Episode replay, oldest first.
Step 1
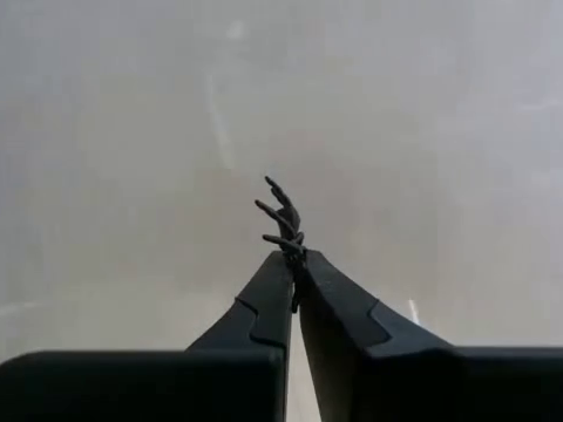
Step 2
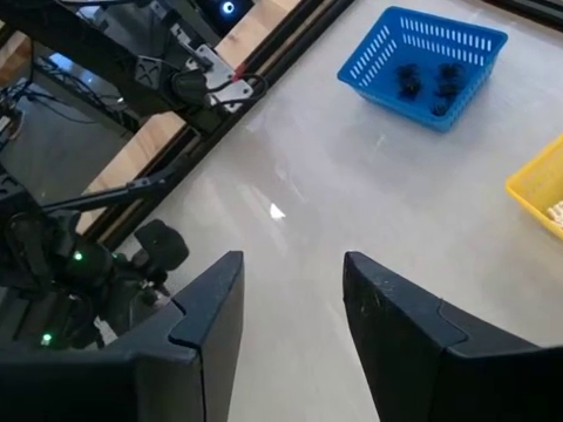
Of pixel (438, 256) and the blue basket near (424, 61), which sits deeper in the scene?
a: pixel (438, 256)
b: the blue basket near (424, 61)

b: the blue basket near (424, 61)

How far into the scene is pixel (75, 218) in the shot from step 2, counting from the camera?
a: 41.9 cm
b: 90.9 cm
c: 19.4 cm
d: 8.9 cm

a: 41.9 cm

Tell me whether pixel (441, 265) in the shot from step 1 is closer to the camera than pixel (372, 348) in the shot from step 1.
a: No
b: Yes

a: No

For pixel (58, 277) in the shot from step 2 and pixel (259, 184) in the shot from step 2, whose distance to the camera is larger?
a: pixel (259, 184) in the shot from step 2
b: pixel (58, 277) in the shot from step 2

a: pixel (259, 184) in the shot from step 2

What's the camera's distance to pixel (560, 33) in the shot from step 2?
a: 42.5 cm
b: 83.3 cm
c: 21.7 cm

a: 42.5 cm

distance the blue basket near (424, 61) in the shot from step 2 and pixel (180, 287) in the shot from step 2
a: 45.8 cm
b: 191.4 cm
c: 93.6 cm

a: 45.8 cm

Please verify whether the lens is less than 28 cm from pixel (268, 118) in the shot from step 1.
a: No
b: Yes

b: Yes

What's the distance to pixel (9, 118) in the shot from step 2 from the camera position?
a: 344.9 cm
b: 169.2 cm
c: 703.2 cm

b: 169.2 cm

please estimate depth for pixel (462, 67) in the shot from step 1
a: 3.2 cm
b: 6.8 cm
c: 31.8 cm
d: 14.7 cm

d: 14.7 cm

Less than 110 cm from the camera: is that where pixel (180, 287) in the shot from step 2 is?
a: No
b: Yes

b: Yes

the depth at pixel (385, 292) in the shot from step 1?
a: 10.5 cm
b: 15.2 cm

b: 15.2 cm

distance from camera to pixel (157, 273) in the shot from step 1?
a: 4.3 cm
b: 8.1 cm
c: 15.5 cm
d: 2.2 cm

c: 15.5 cm

